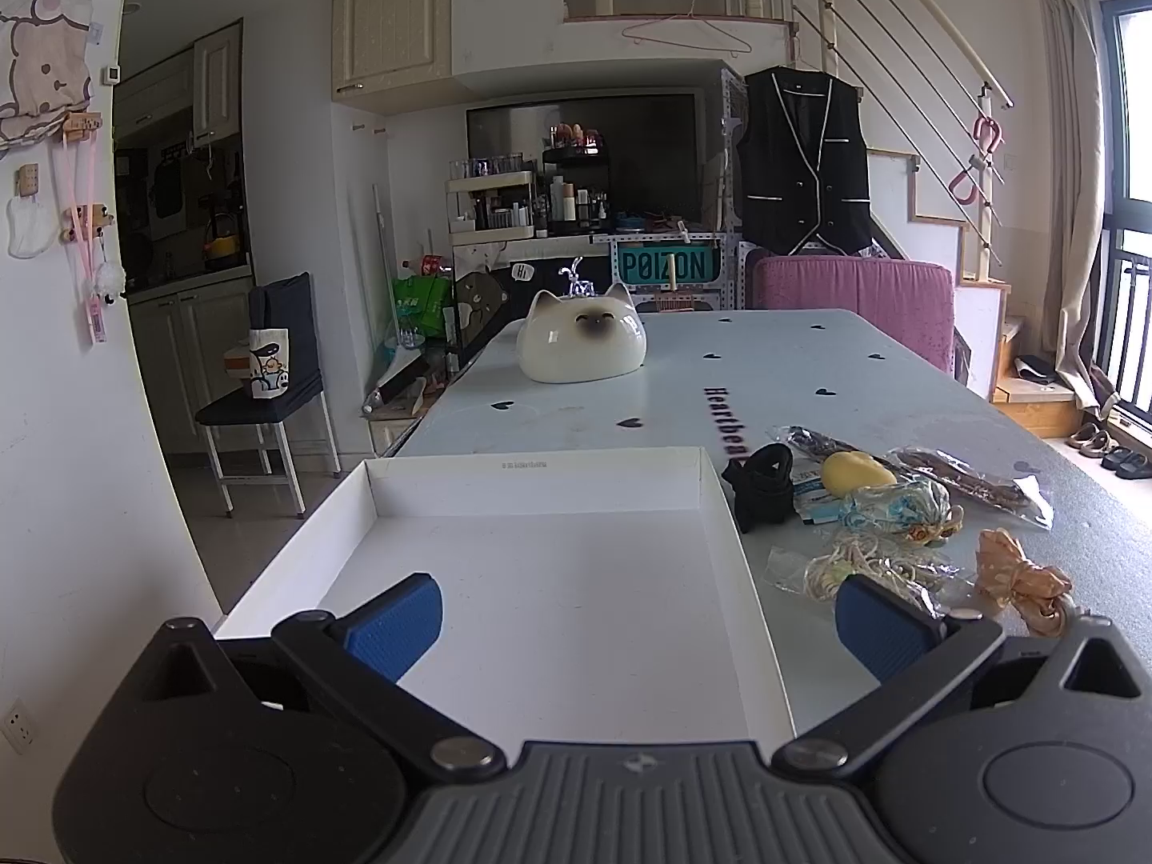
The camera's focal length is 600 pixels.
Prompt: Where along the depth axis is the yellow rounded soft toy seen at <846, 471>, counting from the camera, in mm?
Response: Maybe 425 millimetres.

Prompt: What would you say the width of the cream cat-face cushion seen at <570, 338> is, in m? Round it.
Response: About 0.11 metres across.

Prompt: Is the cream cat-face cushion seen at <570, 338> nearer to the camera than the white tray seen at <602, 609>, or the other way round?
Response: Looks like the white tray.

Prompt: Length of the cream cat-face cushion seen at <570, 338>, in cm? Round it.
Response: Estimated 17 centimetres.

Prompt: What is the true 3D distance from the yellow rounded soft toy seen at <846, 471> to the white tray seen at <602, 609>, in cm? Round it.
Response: Around 21 centimetres.

